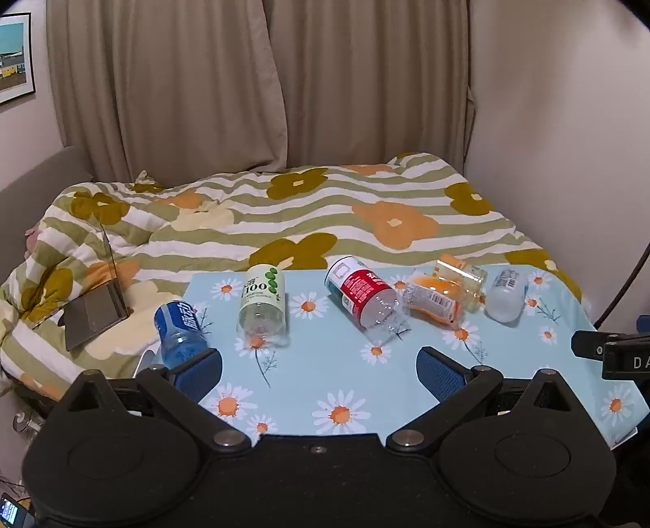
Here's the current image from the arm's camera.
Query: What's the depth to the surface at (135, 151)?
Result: 133 cm
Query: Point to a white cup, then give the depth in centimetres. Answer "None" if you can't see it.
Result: (506, 293), 37 cm
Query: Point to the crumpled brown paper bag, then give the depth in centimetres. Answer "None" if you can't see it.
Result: None
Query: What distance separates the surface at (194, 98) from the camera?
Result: 117 cm
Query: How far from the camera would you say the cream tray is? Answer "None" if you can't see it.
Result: None
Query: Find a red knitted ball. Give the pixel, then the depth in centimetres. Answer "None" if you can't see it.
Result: None
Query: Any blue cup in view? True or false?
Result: true
